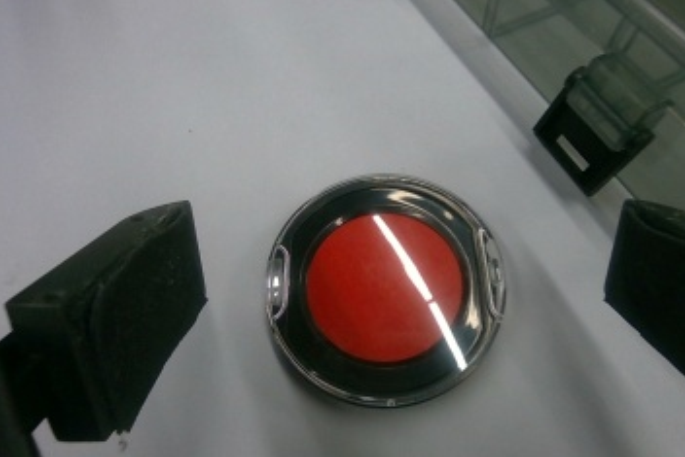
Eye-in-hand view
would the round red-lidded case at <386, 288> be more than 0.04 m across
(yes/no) yes
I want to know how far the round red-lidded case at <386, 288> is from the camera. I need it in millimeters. 110 mm.
